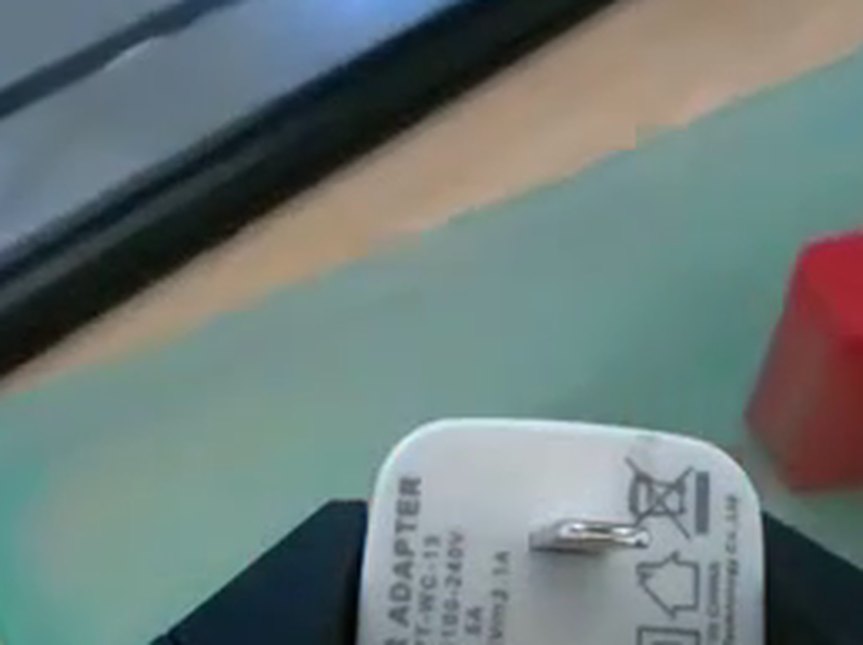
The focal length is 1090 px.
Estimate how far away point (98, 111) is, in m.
1.71
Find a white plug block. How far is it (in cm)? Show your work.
Position in the image: (560, 629)
Edge pixels: (359, 633), (760, 633)
Apparent span = 760 - 359 = 401 px
True span ≈ 3.1 cm
Depth = focal length · true span / apparent span = 1090 · 3.1 / 401 = 8.4 cm
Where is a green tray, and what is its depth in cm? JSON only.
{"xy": [580, 305], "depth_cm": 28.1}
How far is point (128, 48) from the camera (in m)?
1.81
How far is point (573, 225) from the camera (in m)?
0.30
